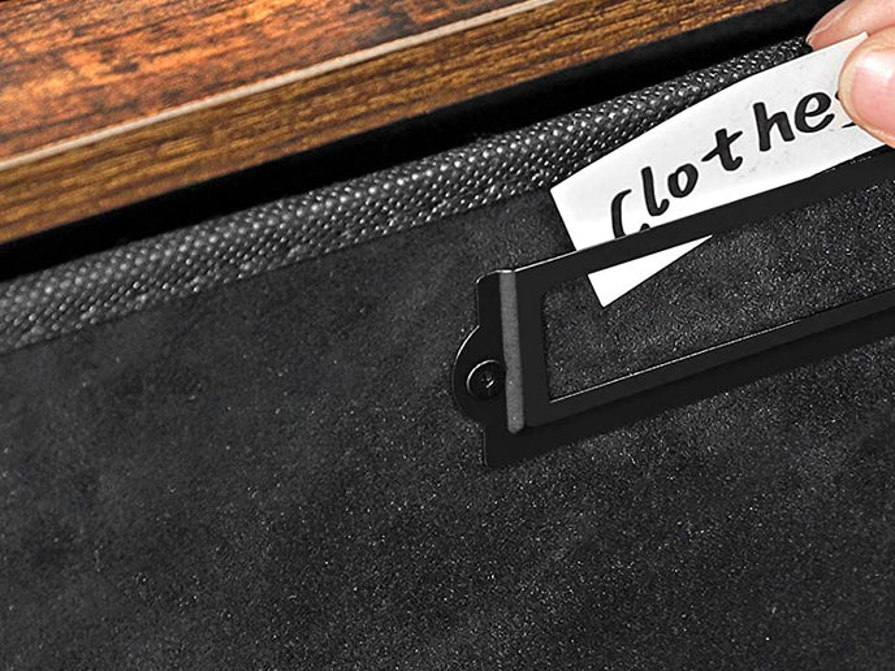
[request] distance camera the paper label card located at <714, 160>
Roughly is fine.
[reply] about 47 cm
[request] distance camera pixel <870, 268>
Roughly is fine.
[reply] about 49 cm
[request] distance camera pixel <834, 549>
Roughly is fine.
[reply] about 51 cm
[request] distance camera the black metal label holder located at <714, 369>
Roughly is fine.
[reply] about 48 cm
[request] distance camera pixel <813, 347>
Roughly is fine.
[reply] about 49 cm
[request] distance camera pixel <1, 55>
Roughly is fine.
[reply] about 43 cm
